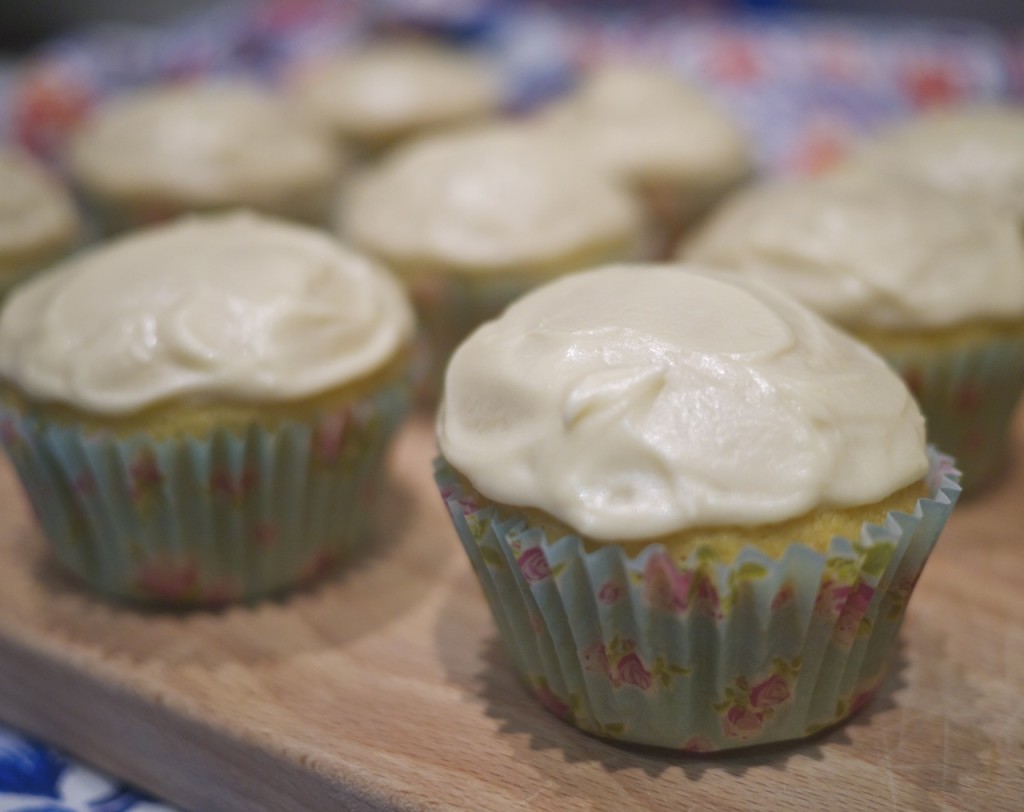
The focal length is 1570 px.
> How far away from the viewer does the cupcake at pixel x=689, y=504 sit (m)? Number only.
0.201
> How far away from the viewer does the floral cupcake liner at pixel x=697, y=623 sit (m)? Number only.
0.208
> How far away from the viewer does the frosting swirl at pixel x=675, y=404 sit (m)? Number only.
0.208
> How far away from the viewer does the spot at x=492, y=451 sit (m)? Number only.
0.213
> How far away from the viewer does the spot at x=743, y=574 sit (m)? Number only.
0.202
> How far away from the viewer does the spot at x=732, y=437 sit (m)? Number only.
0.205
